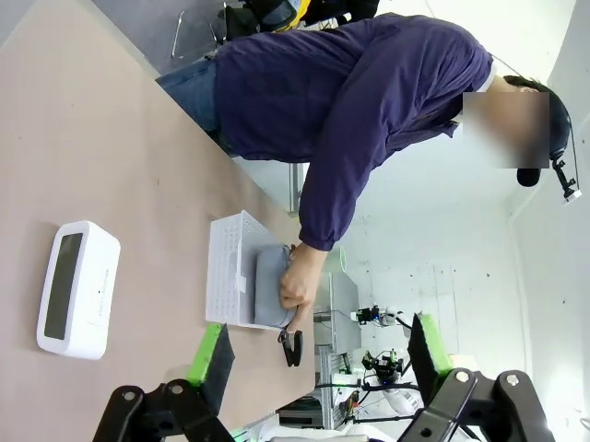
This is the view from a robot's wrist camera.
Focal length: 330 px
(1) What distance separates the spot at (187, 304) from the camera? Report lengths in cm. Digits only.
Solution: 52.7
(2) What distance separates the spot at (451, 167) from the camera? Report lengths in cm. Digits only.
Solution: 257.4
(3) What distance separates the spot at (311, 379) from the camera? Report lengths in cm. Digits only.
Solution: 108.0
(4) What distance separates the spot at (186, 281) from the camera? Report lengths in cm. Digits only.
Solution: 53.6
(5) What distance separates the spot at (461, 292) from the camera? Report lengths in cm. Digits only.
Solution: 273.6
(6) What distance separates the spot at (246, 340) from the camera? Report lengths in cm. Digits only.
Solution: 69.9
